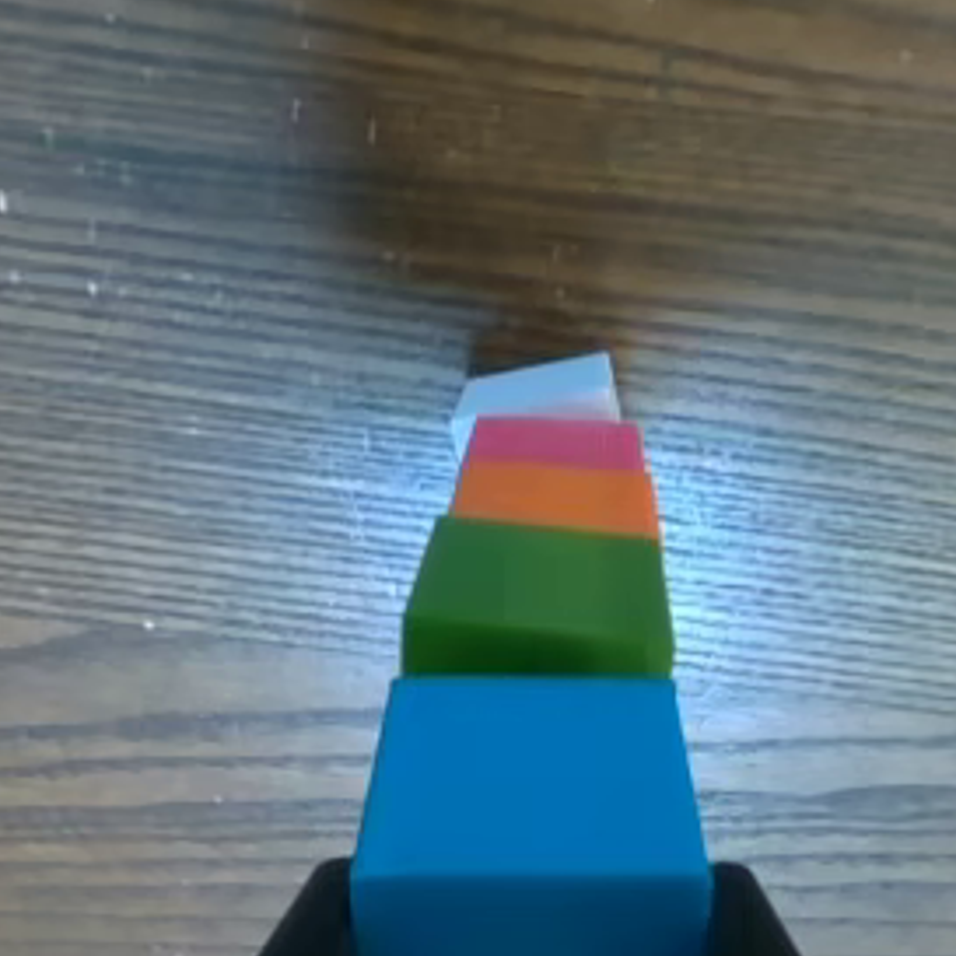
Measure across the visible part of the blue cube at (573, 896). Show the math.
True size ≈ 2.6 cm
Endpoints: (351, 896), (709, 896)
Size in the image = 709 − 351 = 358 px
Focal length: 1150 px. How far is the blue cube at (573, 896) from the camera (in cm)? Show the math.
Depth = focal length × true size ÷ size in the image = 1150 × 2.6 ÷ 358 = 8.4 cm
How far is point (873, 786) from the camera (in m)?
0.23
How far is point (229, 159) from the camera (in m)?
0.19
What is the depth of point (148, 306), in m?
0.20
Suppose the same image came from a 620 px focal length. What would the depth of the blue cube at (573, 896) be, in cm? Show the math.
Depth = focal length × true size ÷ size in the image = 620 × 2.6 ÷ 358 = 4.5 cm
